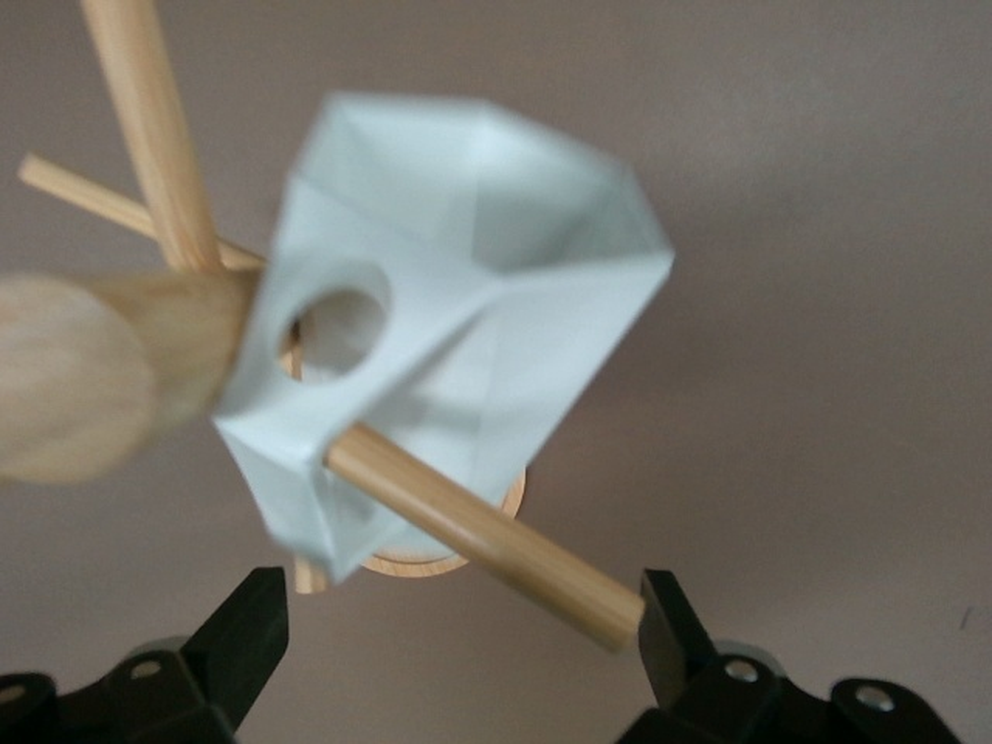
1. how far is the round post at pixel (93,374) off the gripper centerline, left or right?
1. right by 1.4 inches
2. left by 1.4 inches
2
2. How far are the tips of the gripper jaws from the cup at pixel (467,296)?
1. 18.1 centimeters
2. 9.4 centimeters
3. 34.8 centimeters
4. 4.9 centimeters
2
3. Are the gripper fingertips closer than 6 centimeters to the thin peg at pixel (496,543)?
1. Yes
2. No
2
